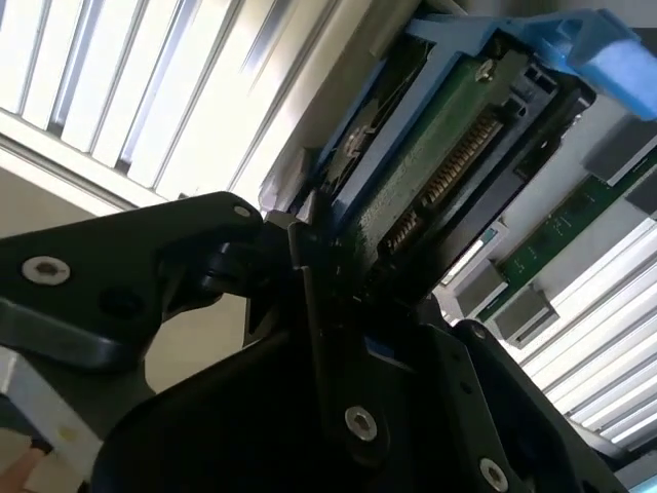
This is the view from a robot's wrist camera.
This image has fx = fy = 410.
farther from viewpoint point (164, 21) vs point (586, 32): Point (164, 21)
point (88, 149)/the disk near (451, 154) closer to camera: The disk near (451, 154)
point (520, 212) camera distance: 243 millimetres
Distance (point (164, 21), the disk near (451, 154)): 181 millimetres
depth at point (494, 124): 93 millimetres
